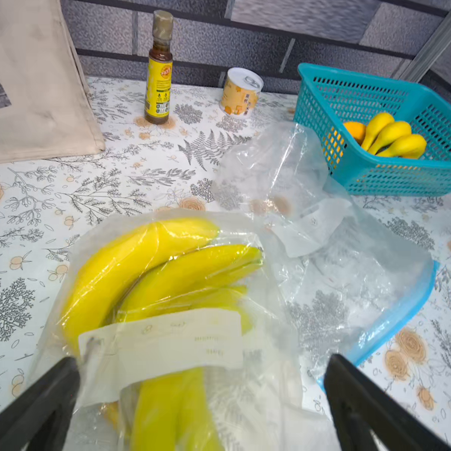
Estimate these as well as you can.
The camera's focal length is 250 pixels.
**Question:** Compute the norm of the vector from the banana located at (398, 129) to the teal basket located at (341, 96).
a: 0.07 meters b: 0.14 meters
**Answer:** b

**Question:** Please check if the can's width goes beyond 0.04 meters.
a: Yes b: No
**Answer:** a

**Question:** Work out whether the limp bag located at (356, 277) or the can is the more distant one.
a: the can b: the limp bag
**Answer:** a

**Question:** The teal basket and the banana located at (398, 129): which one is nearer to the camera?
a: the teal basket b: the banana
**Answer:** b

